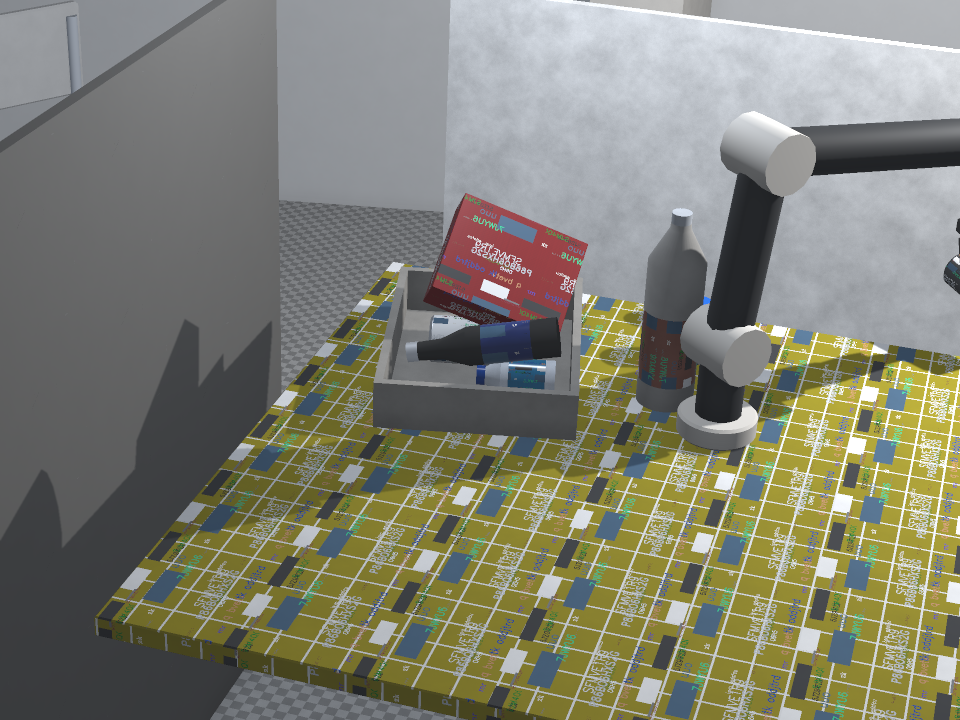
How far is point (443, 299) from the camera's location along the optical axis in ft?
9.248

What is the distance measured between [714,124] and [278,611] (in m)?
1.398

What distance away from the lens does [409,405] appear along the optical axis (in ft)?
8.877

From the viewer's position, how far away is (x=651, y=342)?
9.050 ft

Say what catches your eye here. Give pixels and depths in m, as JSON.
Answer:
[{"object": "bottle", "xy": [518, 374], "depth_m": 2.785}]

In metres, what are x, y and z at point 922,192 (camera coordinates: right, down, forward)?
(0.776, -0.294, 3.240)

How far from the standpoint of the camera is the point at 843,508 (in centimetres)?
257.9

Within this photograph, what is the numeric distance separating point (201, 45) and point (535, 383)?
2.391ft

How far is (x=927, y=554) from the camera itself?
248.5 cm

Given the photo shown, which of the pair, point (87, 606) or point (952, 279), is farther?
point (952, 279)

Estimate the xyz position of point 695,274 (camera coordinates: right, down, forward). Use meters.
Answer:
(0.315, -0.125, 2.698)

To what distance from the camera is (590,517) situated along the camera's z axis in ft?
8.313

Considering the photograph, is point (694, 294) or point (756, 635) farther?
point (694, 294)

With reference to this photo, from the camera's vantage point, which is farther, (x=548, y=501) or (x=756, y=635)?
(x=548, y=501)

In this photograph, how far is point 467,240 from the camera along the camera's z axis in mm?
2836

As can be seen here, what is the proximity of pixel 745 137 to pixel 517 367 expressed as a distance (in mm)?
506

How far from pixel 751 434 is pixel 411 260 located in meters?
2.537

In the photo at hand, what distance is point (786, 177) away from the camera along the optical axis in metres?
2.536
